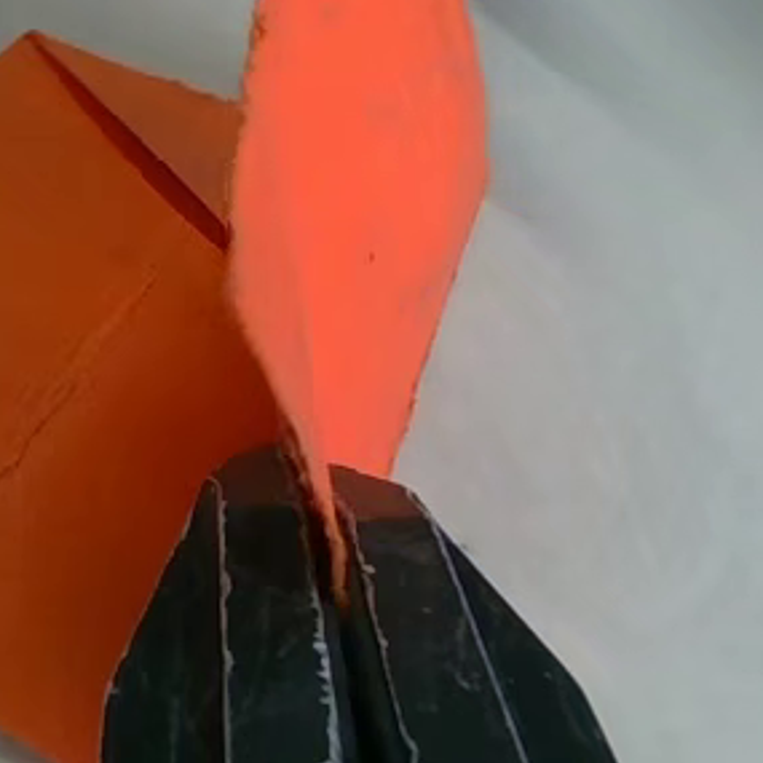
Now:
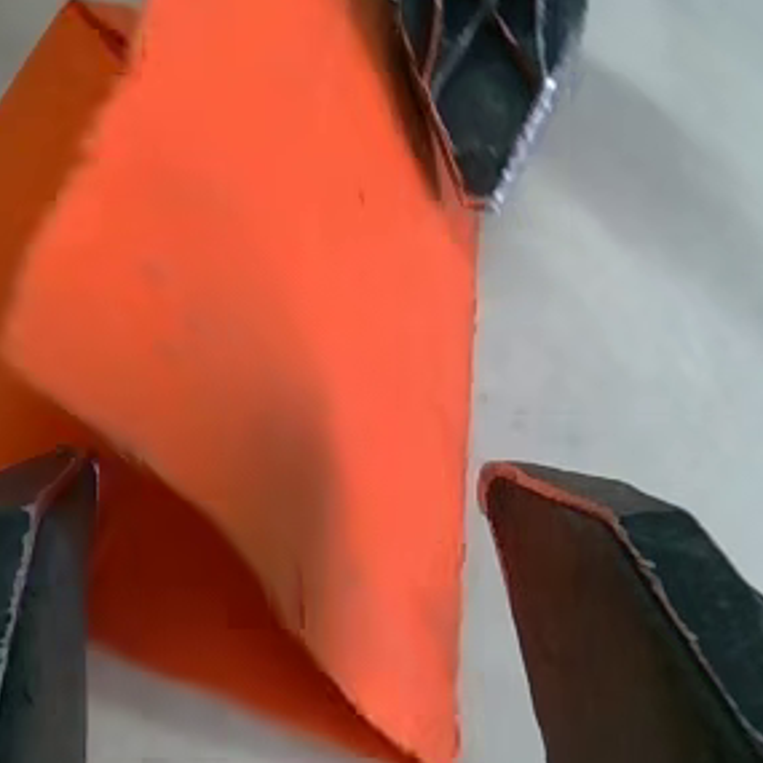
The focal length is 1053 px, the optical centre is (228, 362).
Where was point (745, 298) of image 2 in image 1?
[664, 388]
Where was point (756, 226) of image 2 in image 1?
[679, 309]
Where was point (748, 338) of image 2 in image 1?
[665, 433]
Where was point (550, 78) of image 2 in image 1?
moved
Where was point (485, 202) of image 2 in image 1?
moved
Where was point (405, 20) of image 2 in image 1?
moved
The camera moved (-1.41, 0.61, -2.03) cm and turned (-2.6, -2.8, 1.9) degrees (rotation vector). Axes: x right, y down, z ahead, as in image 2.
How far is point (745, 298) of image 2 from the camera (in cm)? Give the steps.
In image 1: (664, 388)
Lens distortion: small
Corrected for the turn = (664, 388) rotated by (2.6, 2.8, -1.9) degrees = (726, 325)
Disparity in y = 325 − 298 = 27 px
Pixels from centre = 325 − 362 = -37 px
Depth = (focal length × move down − pixels from centre × move ahead) ÷ disparity = (1053 × 0.61 − (-37) × (-2.03)) ÷ 27 = (642.33 − 75.11) ÷ 27 = 567.22 ÷ 27 = 21.0 cm
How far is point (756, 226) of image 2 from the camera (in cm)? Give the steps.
In image 1: (679, 309)
Lens distortion: small
Corrected for the turn = (679, 309) rotated by (2.6, 2.8, -1.9) degrees = (740, 243)
Disparity in y = 243 − 226 = 17 px
Pixels from centre = 243 − 362 = -119 px
Depth = (focal length × move down − pixels from centre × move ahead) ÷ disparity = (1053 × 0.61 − (-119) × (-2.03)) ÷ 17 = (642.33 − 241.57) ÷ 17 = 400.76 ÷ 17 = 23.6 cm
